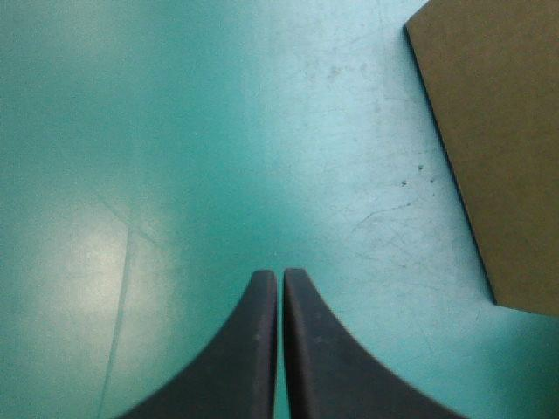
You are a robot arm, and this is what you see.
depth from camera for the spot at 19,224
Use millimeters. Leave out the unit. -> 261
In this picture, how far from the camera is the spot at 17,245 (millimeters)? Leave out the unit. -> 261
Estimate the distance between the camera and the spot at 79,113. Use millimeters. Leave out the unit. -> 264
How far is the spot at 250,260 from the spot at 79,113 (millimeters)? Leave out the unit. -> 137
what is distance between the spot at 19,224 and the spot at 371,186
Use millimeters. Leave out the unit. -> 212
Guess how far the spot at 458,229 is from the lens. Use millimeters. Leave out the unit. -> 259
